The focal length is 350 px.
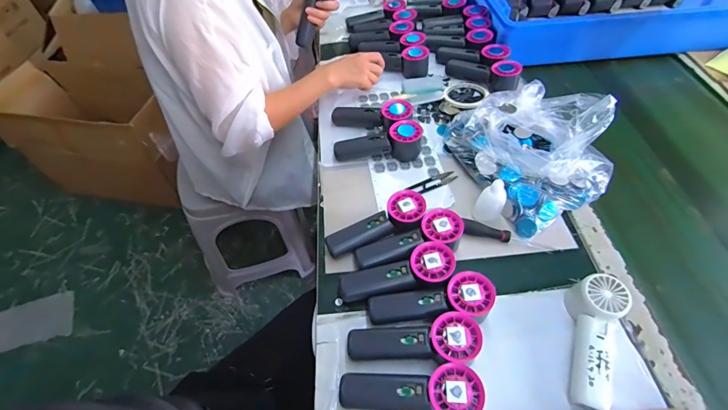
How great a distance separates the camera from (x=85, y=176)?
139.4 centimetres

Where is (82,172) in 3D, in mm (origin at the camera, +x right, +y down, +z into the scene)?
(-1105, -126, 1377)

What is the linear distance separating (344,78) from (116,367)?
114.4 cm

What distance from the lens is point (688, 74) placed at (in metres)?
0.803

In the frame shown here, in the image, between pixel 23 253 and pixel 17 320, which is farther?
pixel 23 253

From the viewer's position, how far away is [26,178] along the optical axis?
5.333 feet

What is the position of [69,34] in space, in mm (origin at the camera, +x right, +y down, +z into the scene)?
(-1335, -774, 1592)

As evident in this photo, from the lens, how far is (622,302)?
0.423m

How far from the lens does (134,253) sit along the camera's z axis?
4.464 feet

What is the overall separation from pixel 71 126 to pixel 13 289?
0.670 metres

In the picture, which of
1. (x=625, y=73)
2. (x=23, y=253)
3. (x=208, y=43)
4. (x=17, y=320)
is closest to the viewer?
(x=208, y=43)

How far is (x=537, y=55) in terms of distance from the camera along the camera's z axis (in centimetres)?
79.0

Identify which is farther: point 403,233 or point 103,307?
point 103,307

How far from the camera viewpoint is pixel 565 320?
459 millimetres

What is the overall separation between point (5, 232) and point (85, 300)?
1.809 feet

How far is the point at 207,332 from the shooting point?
3.904 feet

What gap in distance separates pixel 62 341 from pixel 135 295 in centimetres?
24.2

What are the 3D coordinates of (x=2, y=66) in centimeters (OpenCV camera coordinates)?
(-176.1, -67.7, 171.1)

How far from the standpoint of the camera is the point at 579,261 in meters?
0.508

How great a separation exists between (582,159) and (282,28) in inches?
26.50

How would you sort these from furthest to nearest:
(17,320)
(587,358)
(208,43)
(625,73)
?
(17,320) → (625,73) → (208,43) → (587,358)

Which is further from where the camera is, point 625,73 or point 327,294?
point 625,73

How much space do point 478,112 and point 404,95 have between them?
7.51 inches
